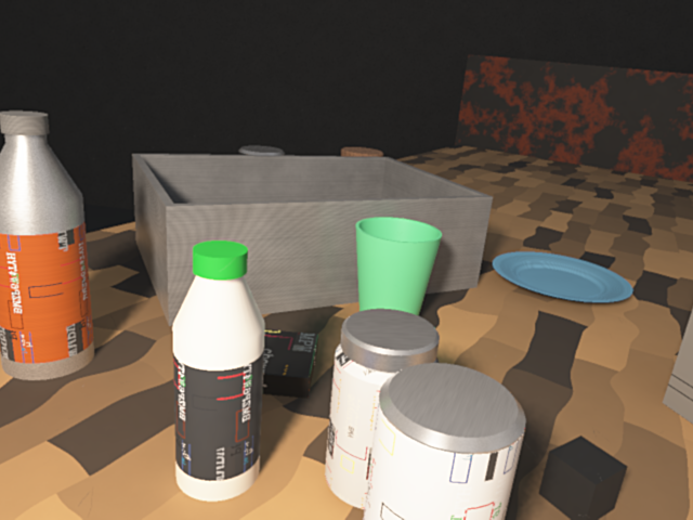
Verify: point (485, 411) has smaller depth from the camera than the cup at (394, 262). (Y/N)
Y
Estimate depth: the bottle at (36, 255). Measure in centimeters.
Somewhere near 41.2 centimetres.
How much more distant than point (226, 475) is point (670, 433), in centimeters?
Close to 10.5 centimetres.
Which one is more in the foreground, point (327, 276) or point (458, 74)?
Point (327, 276), I think.
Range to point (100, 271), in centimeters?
The camera is 65.9 centimetres from point (100, 271).
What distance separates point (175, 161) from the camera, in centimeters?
That's 74.1 centimetres.
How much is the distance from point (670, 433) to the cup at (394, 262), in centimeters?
Close to 27.5 centimetres.
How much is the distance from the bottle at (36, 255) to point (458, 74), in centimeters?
It's about 253.6 centimetres.
